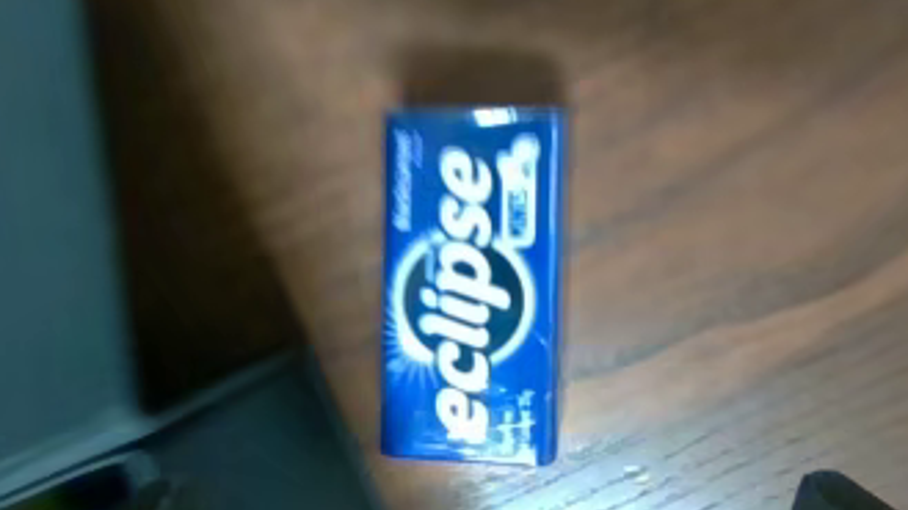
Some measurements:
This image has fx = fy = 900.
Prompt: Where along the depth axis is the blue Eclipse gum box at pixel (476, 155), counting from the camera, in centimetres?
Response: 19.1 cm

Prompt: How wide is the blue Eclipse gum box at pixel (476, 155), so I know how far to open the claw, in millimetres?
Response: 38 mm

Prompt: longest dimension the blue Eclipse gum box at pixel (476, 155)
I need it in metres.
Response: 0.076 m

